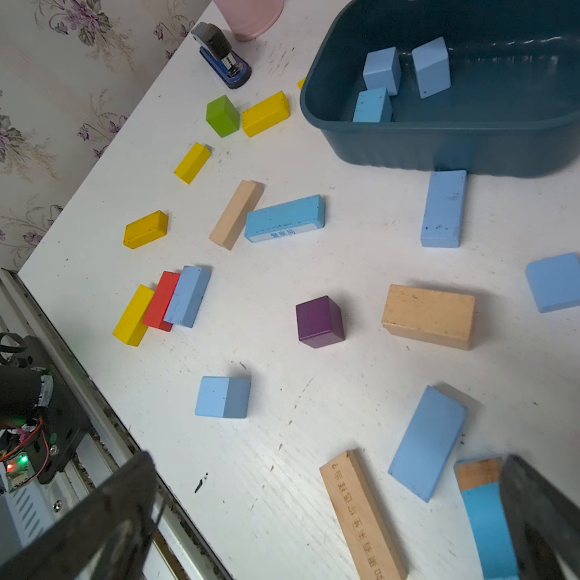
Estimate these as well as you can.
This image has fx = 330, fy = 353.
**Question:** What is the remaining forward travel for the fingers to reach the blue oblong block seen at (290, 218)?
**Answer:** ~25.7 centimetres

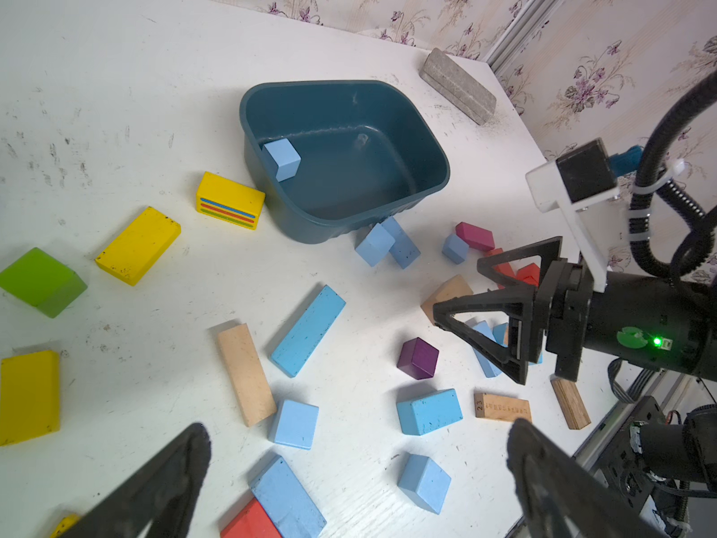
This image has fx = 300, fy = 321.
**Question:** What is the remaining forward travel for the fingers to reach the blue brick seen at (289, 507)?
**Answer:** ~6.4 centimetres

